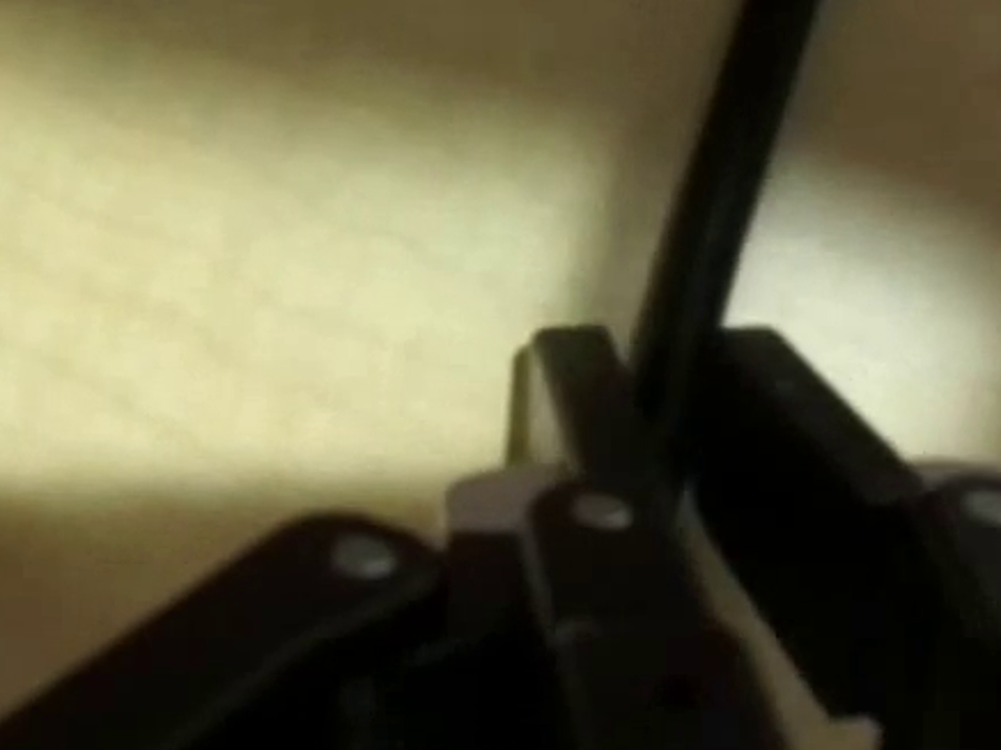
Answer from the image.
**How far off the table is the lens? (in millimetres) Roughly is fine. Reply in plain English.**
The camera is at 179 millimetres.

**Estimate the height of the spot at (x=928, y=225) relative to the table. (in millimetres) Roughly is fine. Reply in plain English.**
It's 0 millimetres up.

